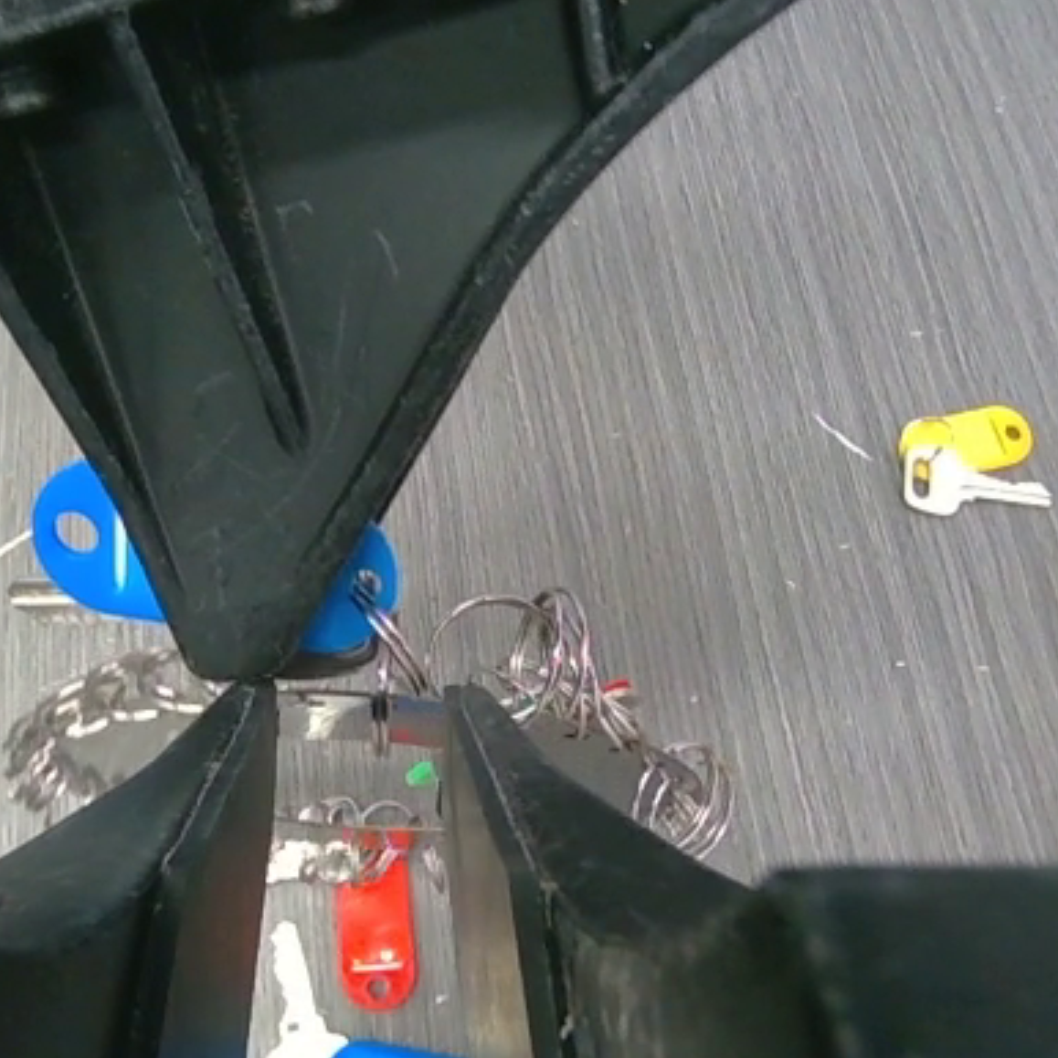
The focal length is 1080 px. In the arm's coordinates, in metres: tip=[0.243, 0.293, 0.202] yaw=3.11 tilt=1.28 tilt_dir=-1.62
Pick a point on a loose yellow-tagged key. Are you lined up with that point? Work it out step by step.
Loose yellow-tagged key: pixel (963, 450)
Where the gripper would land if lowered vertically: (328, 883)
Gap right in the image: about 0.219 m
Gap up in the image: about 0.147 m
Image right, in the arm's axes = (cos(yaw), sin(yaw)) = (cos(3.11), sin(3.11)) = (-1.000, 0.032)
Image up, in the arm's axes = (-sin(yaw), cos(yaw)) = (-0.032, -1.000)
Move = gap right * image right + gap up * image up = 0.219 * (-1.000, 0.032) + 0.147 * (-0.032, -1.000) = (-0.224, -0.140) m
Goal = tip + move = (0.243, 0.293) + (-0.224, -0.140) = (0.019, 0.153) m
Distance to move = sqrt((-0.224)^2 + (-0.140)^2) = 0.264 m
Lined up (within 0.02 m)? 0.264 >= 0.02, so no
